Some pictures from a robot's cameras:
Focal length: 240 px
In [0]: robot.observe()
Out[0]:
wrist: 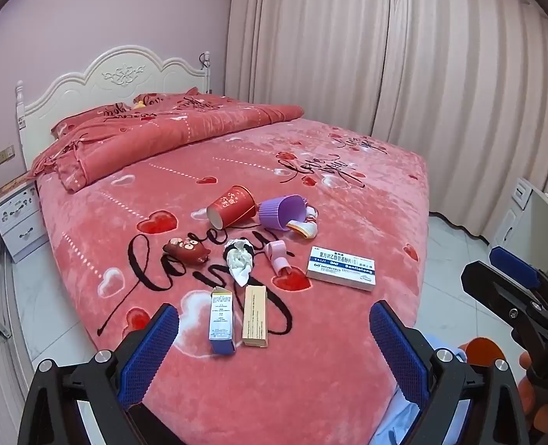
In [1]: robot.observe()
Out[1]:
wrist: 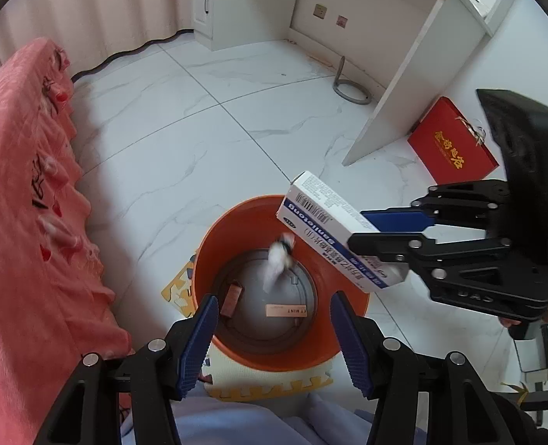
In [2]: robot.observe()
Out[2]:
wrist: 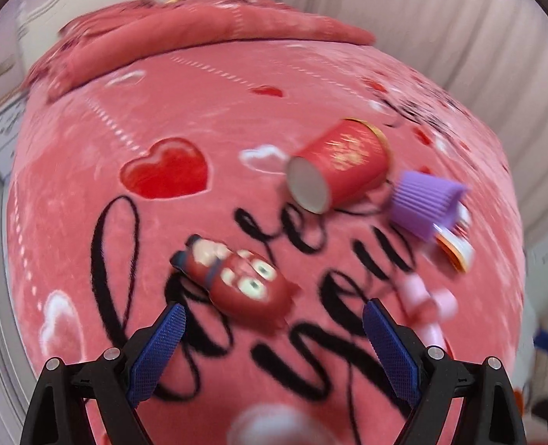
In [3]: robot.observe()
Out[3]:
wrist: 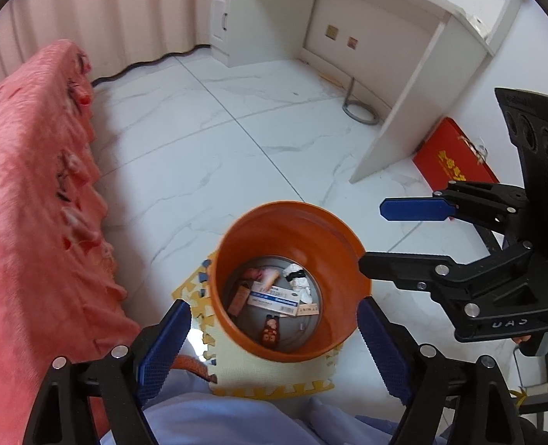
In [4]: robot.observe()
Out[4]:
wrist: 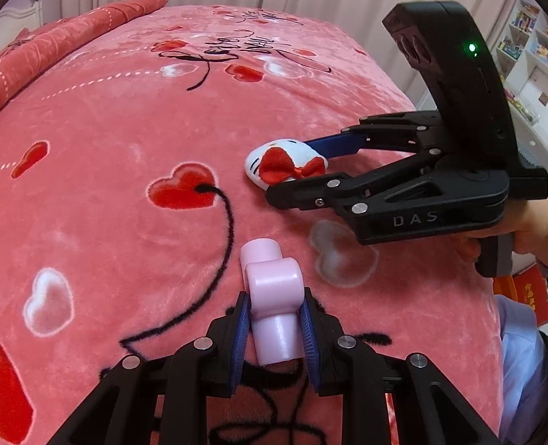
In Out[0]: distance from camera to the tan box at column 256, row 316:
28 centimeters
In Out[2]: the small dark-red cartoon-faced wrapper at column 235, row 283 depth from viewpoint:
13 centimeters
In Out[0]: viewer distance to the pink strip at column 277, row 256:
38 centimeters
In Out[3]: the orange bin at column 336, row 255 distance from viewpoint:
42 centimeters
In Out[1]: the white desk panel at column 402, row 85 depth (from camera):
50 centimeters
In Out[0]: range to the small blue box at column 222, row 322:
24 centimeters
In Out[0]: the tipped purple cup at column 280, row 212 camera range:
44 centimeters
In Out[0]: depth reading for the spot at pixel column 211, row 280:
34 centimeters
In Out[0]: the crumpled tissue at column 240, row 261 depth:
36 centimeters
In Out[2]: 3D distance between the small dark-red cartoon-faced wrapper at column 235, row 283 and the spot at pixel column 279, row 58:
59 centimeters
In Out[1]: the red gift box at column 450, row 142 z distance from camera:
74 centimeters
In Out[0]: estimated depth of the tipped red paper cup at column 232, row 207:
44 centimeters
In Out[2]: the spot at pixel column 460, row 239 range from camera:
19 centimeters
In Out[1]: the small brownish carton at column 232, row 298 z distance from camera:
48 centimeters
